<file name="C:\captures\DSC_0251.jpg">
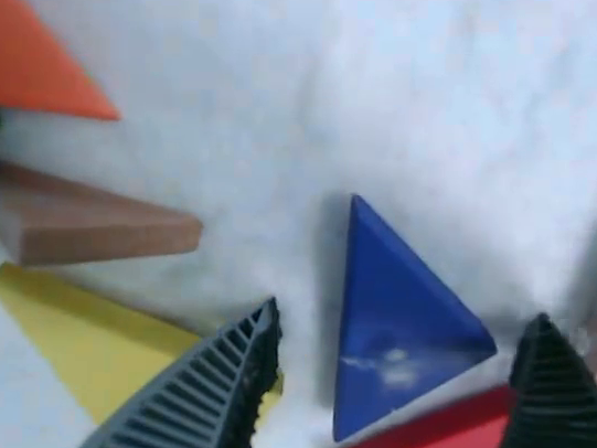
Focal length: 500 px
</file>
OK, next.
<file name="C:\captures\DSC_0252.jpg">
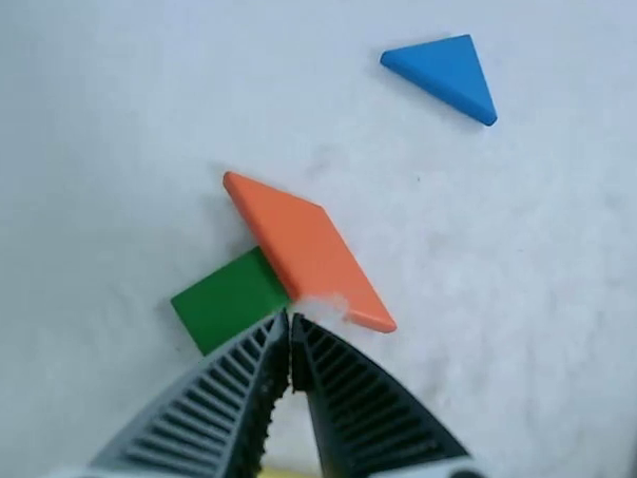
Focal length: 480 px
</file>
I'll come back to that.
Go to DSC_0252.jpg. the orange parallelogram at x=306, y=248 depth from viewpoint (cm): 15.0
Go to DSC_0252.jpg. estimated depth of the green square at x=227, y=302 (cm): 15.0
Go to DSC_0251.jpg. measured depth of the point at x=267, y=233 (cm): 10.2
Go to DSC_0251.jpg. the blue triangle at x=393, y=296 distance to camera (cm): 10.0
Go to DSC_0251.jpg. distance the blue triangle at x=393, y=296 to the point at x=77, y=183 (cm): 6.6
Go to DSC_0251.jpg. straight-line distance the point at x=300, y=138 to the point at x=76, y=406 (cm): 9.5
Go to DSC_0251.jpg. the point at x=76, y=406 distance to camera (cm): 13.1
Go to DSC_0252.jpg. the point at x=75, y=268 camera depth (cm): 15.6
